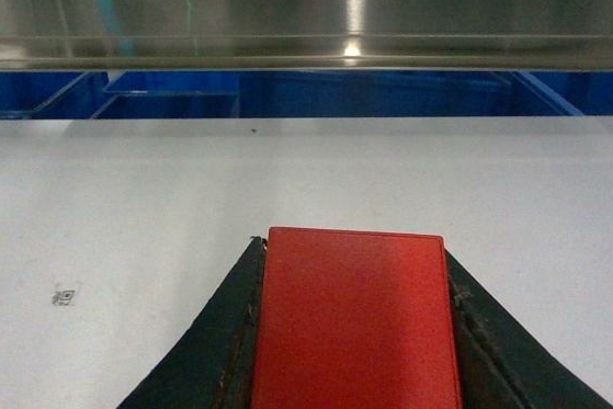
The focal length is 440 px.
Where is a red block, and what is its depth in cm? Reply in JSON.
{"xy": [356, 329], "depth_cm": 7.5}
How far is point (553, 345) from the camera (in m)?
0.280
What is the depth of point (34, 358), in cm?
28.1
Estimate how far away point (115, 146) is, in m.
0.458
